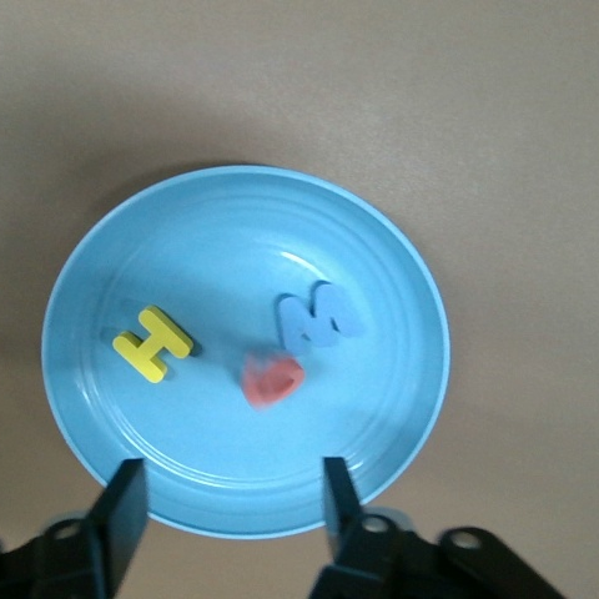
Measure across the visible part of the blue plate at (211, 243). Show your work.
Real size: about 19.4 cm
Edge pixels: (81, 240), (410, 460)
Size in the image = sqrt((410 - 81)^2 + (460 - 240)^2) = 396 px
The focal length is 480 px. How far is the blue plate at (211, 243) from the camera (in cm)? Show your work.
Depth = focal length * real size / size in the image = 480 * 19.4 / 396 = 23.5 cm
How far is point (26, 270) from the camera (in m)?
0.24
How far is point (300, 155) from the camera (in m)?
0.23
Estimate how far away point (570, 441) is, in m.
0.28
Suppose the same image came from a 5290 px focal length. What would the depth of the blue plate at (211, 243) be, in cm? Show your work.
Depth = focal length * real size / size in the image = 5290 * 19.4 / 396 = 259.2 cm
